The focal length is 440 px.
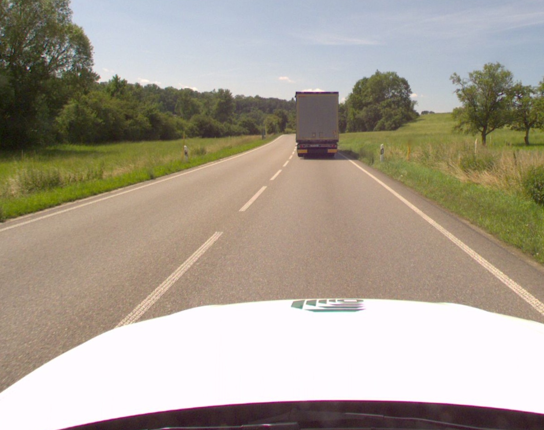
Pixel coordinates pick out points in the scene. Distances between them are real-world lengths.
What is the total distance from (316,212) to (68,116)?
45666 mm

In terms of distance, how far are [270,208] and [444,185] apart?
5293 millimetres

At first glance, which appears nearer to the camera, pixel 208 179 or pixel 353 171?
pixel 208 179

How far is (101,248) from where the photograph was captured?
6.45 m

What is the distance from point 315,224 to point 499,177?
504cm

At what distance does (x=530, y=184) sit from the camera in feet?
27.9

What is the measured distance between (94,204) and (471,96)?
26674 millimetres

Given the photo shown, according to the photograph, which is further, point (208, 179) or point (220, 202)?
point (208, 179)

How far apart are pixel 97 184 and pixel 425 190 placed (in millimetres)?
8954

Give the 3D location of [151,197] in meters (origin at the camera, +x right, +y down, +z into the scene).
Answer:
(-2.84, -0.48, 11.30)

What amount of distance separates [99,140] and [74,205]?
186 ft

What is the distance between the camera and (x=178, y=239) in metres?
6.86

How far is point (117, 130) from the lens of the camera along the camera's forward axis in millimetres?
67607

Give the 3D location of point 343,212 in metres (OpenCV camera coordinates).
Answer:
(1.42, -0.05, 8.60)

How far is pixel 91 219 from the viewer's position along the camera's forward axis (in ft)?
28.1

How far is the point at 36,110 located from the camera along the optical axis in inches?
1434

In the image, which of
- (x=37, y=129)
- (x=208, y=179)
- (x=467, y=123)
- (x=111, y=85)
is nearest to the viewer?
(x=208, y=179)

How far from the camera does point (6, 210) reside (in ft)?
29.5

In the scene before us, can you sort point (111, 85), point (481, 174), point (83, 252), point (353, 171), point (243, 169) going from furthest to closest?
point (111, 85), point (243, 169), point (353, 171), point (481, 174), point (83, 252)

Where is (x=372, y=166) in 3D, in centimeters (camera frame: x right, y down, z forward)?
(464, -216, 1980)

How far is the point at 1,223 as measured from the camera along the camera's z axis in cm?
853

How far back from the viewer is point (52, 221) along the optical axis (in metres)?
8.43

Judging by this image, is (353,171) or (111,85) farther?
(111,85)
